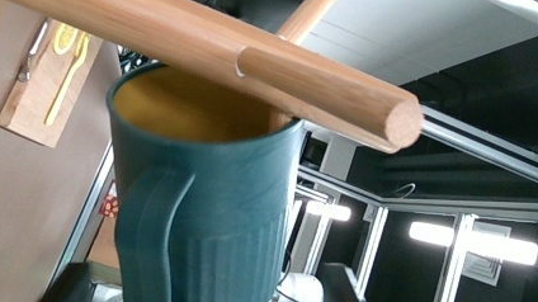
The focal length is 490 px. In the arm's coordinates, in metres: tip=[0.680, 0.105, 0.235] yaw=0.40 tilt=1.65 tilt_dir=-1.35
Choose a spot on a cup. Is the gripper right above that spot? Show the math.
Cup: pixel (203, 178)
Going straight down, the gripper lands at: (175, 269)
Gap right in the image ≈ 0.031 m
Gap up in the image ≈ -0.009 m, ignoring height (the point only appears above the landing spot because of the viewpoint)
Image right, in the arm's axes = (cos(yaw), sin(yaw)) = (cos(0.40), sin(0.40)) = (0.921, 0.389)
Image up, in the arm's axes = (-sin(yaw), cos(yaw)) = (-0.389, 0.921)
Move = gap right · image right + gap up · image up = 0.031 · (0.921, 0.389) + (-0.009) · (-0.389, 0.921) = (0.032, 0.004) m
Goal = tip + move = (0.680, 0.105) + (0.032, 0.004) = (0.712, 0.109) m
Length of the move = √(0.032² + 0.004²) = 0.032 m
Lined up (within 0.02 m)? 0.032 ≥ 0.02, so no
